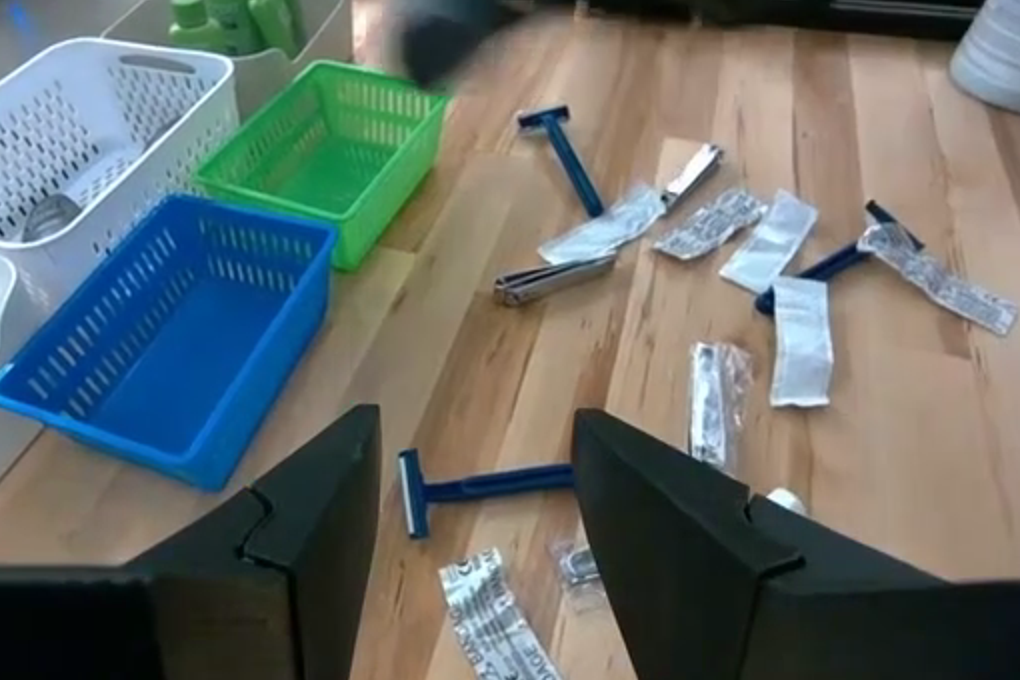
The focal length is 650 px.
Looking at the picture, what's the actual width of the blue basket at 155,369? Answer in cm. 11.5 centimetres or so.
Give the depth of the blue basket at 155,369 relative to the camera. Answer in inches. 14.2 inches from the camera.
